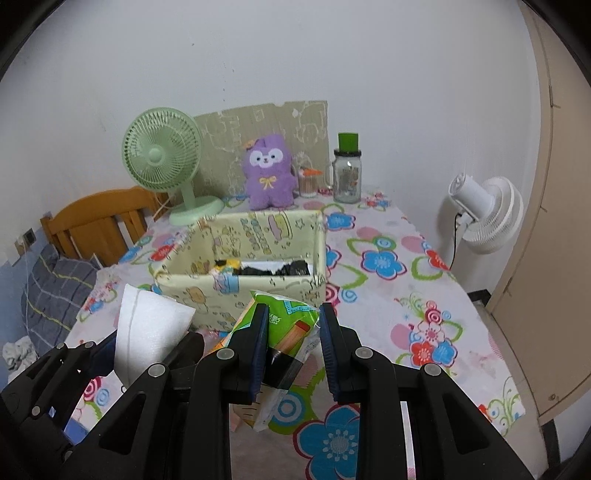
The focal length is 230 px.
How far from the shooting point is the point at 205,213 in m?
0.577

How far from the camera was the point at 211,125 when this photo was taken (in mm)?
578

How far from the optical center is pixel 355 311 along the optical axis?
0.290 m

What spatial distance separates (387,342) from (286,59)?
0.706 meters

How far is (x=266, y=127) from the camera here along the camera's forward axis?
0.592m

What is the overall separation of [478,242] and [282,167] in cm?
63.7

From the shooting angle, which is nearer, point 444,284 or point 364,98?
point 444,284

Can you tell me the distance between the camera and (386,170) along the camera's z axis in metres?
0.663

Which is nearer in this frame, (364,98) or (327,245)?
(327,245)

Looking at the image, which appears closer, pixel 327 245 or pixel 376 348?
pixel 376 348

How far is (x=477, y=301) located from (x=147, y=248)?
5.389 ft

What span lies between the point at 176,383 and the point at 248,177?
0.579 meters

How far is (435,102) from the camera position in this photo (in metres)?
0.515

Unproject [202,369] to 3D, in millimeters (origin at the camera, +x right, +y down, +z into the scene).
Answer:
(-31, 40, 65)

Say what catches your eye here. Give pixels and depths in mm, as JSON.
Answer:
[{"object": "green tissue pack", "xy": [292, 332], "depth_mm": 106}, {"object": "open yellow cartoon-print fabric box", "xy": [258, 285], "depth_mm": 212}]

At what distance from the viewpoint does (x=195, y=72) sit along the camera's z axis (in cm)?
47.1

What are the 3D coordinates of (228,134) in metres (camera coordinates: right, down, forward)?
(-0.198, -0.355, 0.599)

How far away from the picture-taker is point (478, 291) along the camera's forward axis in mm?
1023
